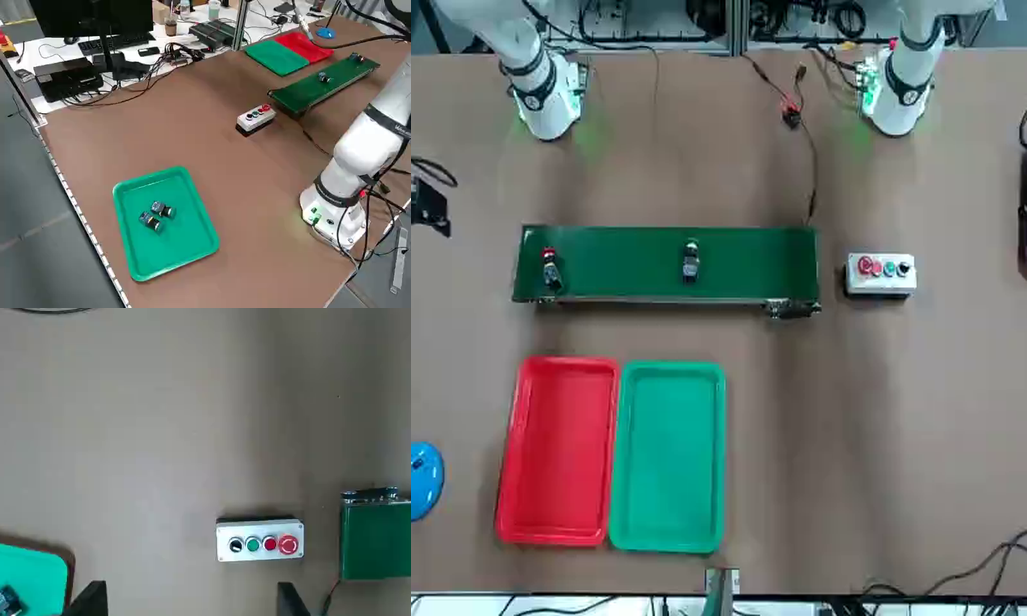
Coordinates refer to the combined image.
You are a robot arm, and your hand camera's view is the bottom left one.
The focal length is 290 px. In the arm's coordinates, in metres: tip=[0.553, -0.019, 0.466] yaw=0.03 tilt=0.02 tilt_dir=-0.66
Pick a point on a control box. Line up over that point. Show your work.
Control box: pixel (258, 540)
Going straight down, the gripper lands at: (206, 486)
Error right in the image ≈ 0.102 m
Error up in the image ≈ -0.098 m
Image right, in the arm's axes = (cos(yaw), sin(yaw)) = (cos(0.03), sin(0.03)) = (1.000, 0.030)
Image up, in the arm's axes = (-sin(yaw), cos(yaw)) = (-0.030, 1.000)
Move = error right × image right + error up × image up = 0.102 × (1.000, 0.030) + (-0.098) × (-0.030, 1.000) = (0.105, -0.095) m
Goal = tip + move = (0.553, -0.019) + (0.105, -0.095) = (0.658, -0.114) m
Length of the move = √(0.105² + (-0.095)²) = 0.142 m
Lined up to begin with (within 0.02 m)? 0.142 ≥ 0.02, so no
